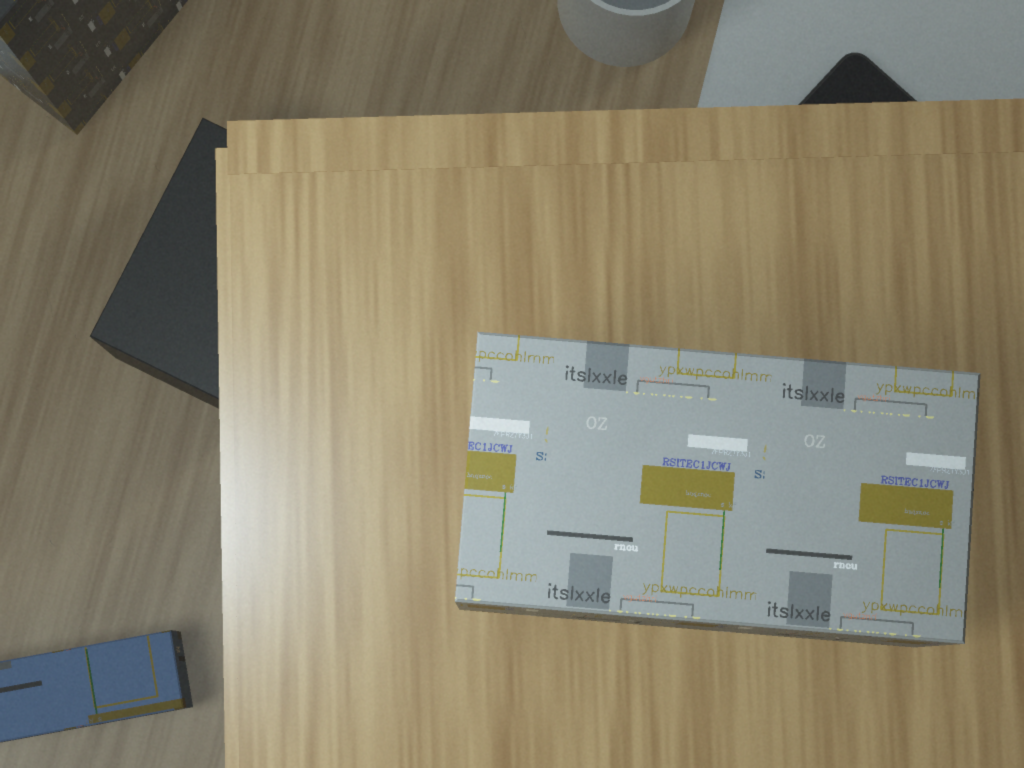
Seen from the camera, of the box at (718, 491) and the spot at pixel (127, 358) the further one is the spot at pixel (127, 358).
Going straight from the box at (718, 491) to the spot at pixel (127, 358) covers 70 cm.
As far as I can tell, the spot at pixel (207, 325) is 123 cm from the camera.
The camera's distance to the spot at pixel (810, 198) comes out to 70 cm.
From the viewpoint of this photo, the spot at pixel (257, 46) is 134 cm away.
The spot at pixel (542, 94) lies at roughly 134 cm from the camera.
